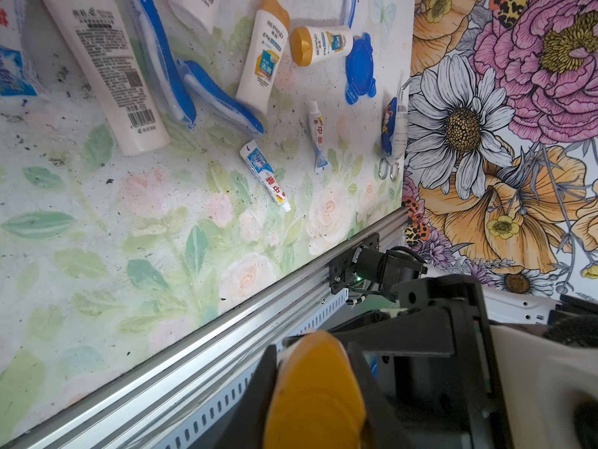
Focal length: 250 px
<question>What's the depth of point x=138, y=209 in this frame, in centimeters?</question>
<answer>Approx. 24.3 cm</answer>
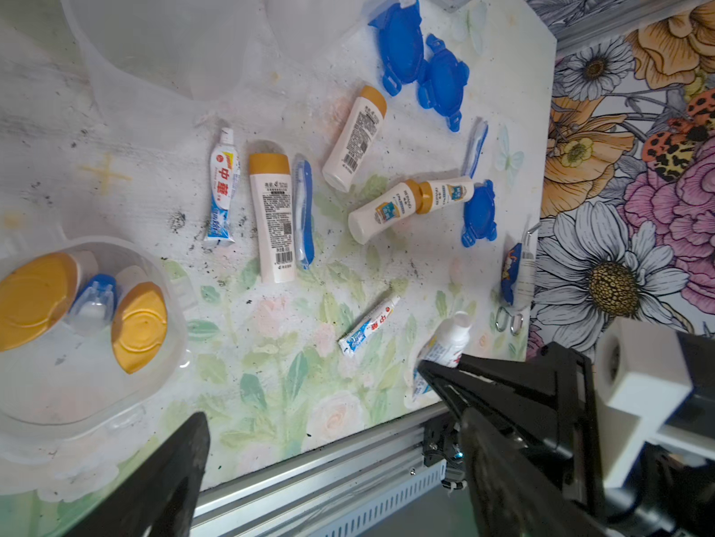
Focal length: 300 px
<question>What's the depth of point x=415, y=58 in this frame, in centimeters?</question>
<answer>Approx. 40.8 cm</answer>
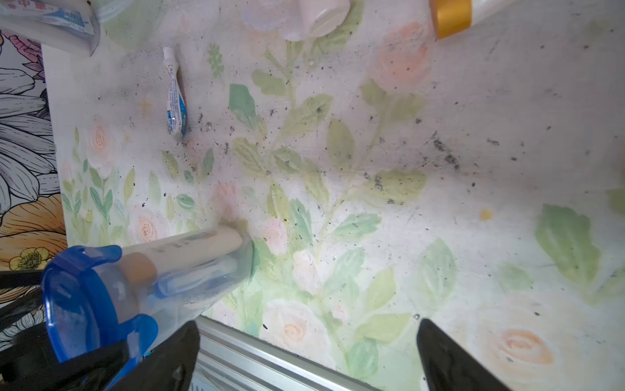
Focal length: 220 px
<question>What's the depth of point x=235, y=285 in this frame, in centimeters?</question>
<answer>Approx. 25.3 cm</answer>
